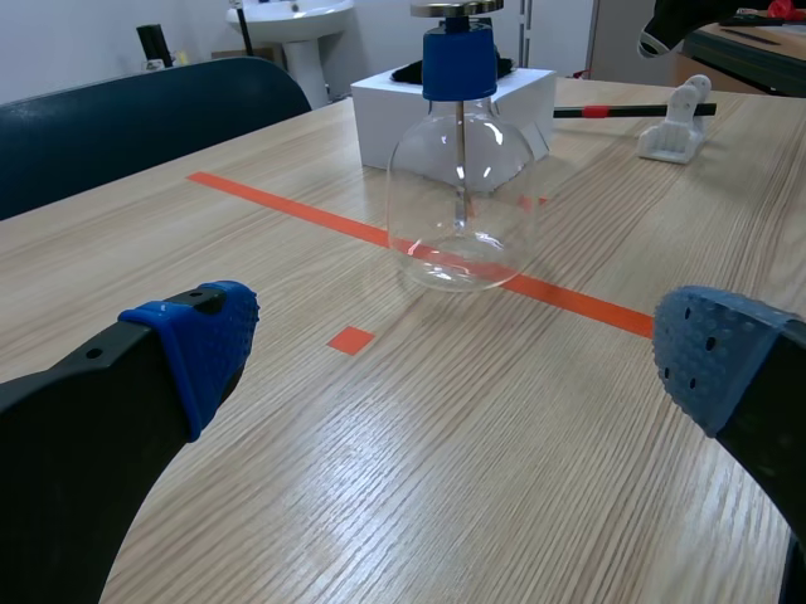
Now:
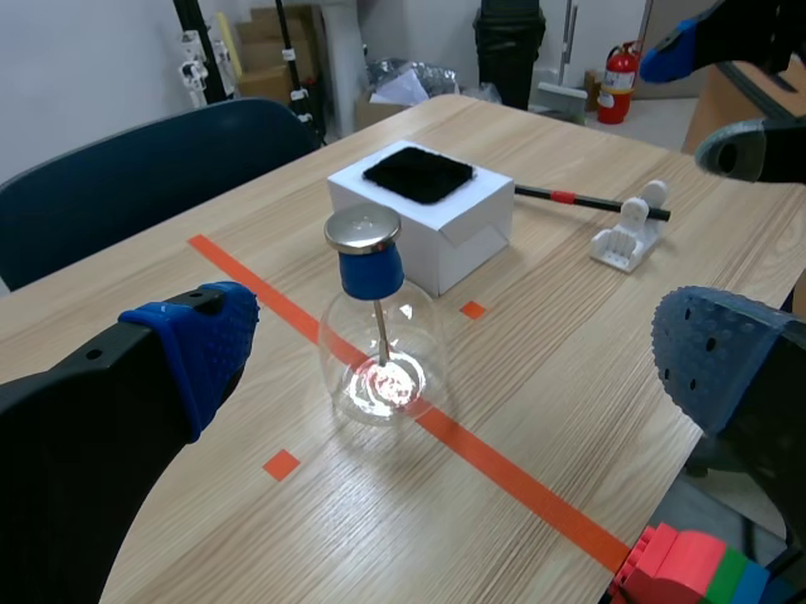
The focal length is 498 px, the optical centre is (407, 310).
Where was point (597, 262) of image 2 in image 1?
[648, 159]
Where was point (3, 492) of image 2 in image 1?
on the gripper
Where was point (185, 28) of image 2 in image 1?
[150, 57]
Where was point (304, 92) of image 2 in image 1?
hidden
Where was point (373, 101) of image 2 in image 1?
hidden
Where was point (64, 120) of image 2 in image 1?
hidden
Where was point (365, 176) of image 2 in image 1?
[395, 78]
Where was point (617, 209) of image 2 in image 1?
[659, 112]
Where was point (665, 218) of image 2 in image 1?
[711, 112]
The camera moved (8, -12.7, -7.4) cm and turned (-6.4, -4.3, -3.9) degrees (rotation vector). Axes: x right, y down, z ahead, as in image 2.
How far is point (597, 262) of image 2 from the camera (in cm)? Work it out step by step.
Same point in image 1: (648, 159)
Lens distortion: small
Corrected for the turn = (648, 159) rotated by (6.4, 4.3, 3.9) degrees = (720, 108)
Disparity in y = 108 - 262 = -154 px
Pixels from centre = 108 - 310 = -202 px
Depth = (focal length * move down - pixels from centre * move ahead) / disparity = (498 * (-12.7) - (-202) * (-7.4)) / (-154) = (-6324.6 - 1494.8) / (-154) = -7819.4 / (-154) = 50.8 cm
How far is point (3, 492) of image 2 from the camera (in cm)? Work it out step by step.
Same point in image 1: it moves with the camera, so can't triangulate
Depth by eye: about 5.7 cm
